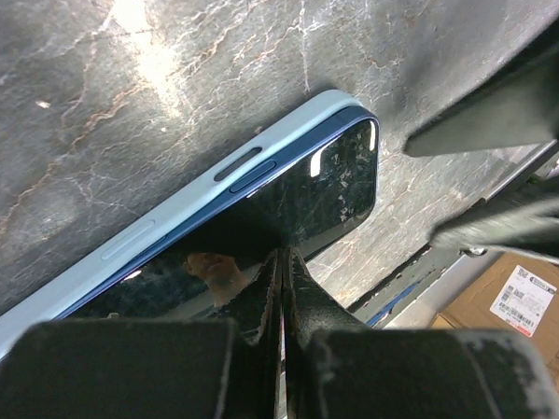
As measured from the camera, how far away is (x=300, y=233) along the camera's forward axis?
0.150 m

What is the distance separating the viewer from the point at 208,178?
11.8cm

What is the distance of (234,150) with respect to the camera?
12.4cm

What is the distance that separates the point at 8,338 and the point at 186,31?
9.5cm

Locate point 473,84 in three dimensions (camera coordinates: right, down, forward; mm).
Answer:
(112, -72, 208)

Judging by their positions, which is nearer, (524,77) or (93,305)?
(93,305)

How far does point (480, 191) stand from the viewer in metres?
0.364

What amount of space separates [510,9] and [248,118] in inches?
6.30

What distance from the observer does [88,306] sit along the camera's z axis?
4.16 inches

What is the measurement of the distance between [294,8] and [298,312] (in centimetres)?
8.4

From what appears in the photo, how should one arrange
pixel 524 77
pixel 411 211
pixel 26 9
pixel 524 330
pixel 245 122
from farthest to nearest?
pixel 524 330, pixel 411 211, pixel 524 77, pixel 245 122, pixel 26 9

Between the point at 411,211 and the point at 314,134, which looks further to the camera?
the point at 411,211

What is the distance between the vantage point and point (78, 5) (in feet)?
0.242

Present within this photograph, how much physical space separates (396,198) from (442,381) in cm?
21.5

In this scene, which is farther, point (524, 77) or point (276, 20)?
point (524, 77)

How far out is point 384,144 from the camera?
0.184m

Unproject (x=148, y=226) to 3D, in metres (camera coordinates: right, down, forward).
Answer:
(-0.040, 0.005, 0.112)

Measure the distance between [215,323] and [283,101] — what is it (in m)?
0.101

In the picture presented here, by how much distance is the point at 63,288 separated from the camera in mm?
105

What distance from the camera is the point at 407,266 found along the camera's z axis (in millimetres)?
351

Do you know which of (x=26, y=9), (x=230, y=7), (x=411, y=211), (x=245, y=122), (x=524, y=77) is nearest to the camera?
(x=26, y=9)

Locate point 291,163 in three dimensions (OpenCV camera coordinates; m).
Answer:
(0.004, -0.015, 0.118)
